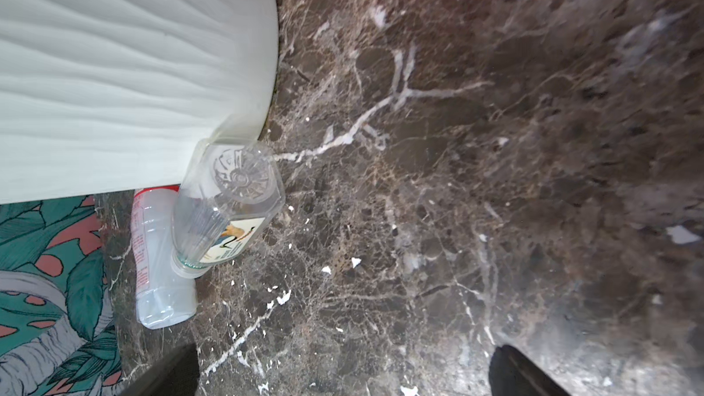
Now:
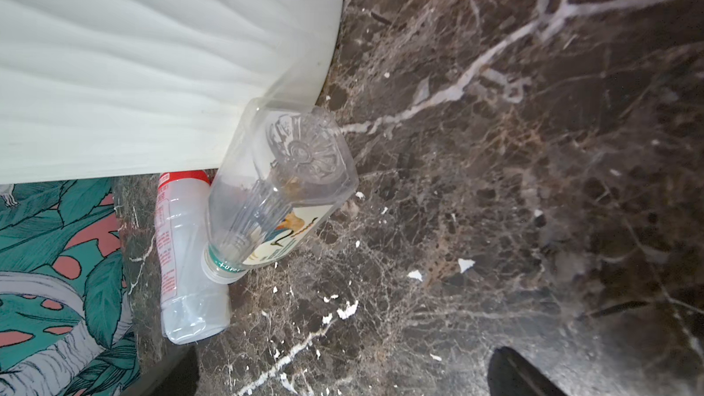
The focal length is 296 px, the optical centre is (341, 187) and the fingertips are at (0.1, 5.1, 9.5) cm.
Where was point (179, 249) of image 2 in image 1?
[152, 249]
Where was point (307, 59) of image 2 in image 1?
[248, 104]
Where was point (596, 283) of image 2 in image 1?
[423, 274]
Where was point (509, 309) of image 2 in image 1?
[380, 293]
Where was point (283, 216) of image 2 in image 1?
[224, 226]
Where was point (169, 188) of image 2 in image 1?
[143, 198]
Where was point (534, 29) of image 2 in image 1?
[390, 101]
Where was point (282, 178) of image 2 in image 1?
[223, 199]
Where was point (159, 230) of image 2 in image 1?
[134, 234]
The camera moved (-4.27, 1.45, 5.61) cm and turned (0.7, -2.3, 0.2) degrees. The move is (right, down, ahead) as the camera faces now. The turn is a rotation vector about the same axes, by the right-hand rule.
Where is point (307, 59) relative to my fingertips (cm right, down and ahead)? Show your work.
Match in image 1: (248, 104)
Lens distortion: small
With the camera's turn undone = (248, 104) rotated by (-0.7, 2.3, -0.2) degrees = (261, 109)
Shift in y = 109 - 59 = 50 px
Pixels from centre = 109 - 187 = -78 px
Depth = (focal length * move down - pixels from centre * move ahead) / shift = (296 * 1.45 - (-78) * 5.61) / 50 = (429.2 - (-437.58)) / 50 = 866.78 / 50 = 17.3 cm
Right of the camera: about -2.0 cm
Down from the camera: about -7.0 cm
Offset = (right, down, depth) - fingertips = (-2.0, -7.0, 17.3) - (0.1, 5.1, 9.5) = (-2.1, -12.1, 7.8) cm
If I closed now, would that point be between the fingertips? no
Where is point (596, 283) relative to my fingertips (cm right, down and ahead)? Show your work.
Match in image 1: (423, 274)
Lens distortion: small
With the camera's turn undone = (423, 274) rotated by (-0.7, 2.3, -0.2) degrees = (437, 279)
Shift in x = 437 - 596 = -159 px
Pixels from centre = 437 - 341 = 96 px
Depth = (focal length * move right - pixels from centre * move ahead) / shift = (296 * (-4.27) - 96 * 5.61) / (-159) = (-1263.92 - 538.56) / (-159) = -1802.48 / (-159) = 11.3 cm
Right of the camera: about 9.7 cm
Down from the camera: about 3.4 cm
Offset = (right, down, depth) - fingertips = (9.7, 3.4, 11.3) - (0.1, 5.1, 9.5) = (9.6, -1.7, 1.8) cm
If I closed now, would that point be between the fingertips? no
